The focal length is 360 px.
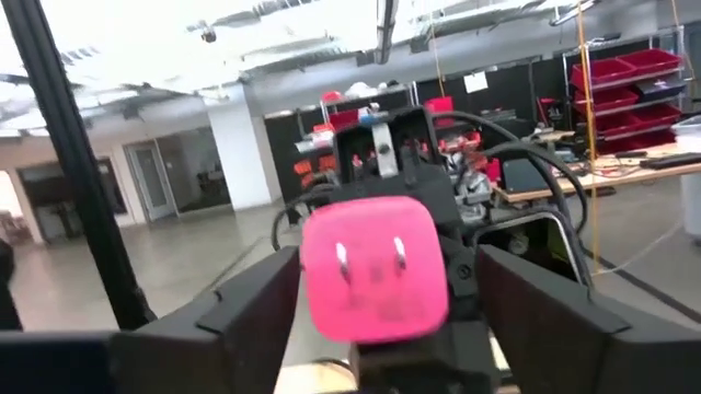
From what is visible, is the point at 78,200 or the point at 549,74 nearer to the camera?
the point at 78,200

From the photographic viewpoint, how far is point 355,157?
0.711 ft

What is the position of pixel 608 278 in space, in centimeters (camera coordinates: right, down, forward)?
(174.8, 54.5, 237.0)

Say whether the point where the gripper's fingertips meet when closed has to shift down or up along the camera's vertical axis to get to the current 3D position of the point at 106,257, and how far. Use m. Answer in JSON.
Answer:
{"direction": "down", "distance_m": 0.071}

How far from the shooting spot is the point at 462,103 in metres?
4.739

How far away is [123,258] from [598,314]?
62.1 cm

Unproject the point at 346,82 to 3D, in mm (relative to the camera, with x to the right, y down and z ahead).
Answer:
(-75, -1753, 5314)

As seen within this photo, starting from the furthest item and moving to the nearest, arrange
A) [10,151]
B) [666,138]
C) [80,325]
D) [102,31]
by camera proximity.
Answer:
[10,151]
[666,138]
[102,31]
[80,325]

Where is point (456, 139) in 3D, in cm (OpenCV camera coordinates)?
(60.8, -34.4, 204.7)

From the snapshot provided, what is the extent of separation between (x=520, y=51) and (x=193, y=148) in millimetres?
5171

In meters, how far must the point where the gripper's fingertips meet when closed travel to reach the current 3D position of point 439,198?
0.069

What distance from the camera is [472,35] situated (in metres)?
4.994

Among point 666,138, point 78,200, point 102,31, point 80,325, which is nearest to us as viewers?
point 78,200

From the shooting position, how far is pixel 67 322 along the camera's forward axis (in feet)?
10.718

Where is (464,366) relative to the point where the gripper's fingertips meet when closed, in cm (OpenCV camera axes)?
(3.7, 5.1, 3.7)

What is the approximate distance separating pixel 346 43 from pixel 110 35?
2788 mm

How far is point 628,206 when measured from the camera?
356.3 cm

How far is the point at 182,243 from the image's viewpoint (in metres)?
5.130

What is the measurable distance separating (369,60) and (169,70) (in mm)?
2806

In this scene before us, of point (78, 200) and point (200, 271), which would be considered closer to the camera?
point (78, 200)

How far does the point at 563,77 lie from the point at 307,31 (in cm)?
328.8

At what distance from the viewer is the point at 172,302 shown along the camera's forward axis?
3328 mm

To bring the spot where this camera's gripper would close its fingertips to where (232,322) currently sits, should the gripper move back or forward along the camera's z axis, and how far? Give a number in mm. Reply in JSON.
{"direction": "back", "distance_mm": 48}

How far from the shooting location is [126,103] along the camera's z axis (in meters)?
5.456

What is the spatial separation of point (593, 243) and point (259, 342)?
3.546 metres

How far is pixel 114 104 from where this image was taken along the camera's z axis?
5.423 metres

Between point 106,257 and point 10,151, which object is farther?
point 10,151
